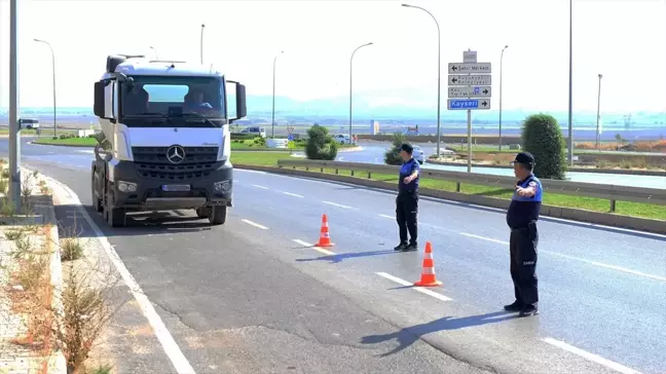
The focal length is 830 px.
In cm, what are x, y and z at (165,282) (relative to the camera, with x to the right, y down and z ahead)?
(-210, 119, 1041)

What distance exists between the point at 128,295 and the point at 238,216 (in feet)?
28.9

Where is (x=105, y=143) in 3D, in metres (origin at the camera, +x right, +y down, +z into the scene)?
(-4.78, -0.92, 17.38)

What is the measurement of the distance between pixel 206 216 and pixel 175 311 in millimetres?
8962

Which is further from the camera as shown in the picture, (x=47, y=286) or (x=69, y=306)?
(x=47, y=286)

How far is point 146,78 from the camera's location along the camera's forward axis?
1527 cm

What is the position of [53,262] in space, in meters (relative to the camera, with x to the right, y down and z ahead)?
(-3.55, 0.96, 10.55)

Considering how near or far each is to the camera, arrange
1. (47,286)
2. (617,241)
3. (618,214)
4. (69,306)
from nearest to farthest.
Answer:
(69,306)
(47,286)
(617,241)
(618,214)

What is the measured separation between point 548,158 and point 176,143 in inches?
601

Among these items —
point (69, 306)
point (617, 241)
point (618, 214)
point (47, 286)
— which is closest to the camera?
point (69, 306)

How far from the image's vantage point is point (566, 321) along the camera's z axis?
8.34 m

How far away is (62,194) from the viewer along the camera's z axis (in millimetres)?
23000

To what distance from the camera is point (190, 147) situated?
50.0 ft

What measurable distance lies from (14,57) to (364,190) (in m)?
13.1

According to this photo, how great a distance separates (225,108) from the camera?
15695mm

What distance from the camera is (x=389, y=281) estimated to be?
10.5 meters

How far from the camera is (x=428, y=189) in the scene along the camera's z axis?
1006 inches

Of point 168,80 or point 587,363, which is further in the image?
point 168,80

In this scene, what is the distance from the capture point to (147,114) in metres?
15.1

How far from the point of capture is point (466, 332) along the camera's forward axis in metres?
7.78

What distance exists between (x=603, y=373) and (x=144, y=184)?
10.3 meters

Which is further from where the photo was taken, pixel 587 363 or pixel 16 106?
pixel 16 106

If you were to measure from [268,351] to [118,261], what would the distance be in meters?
5.47
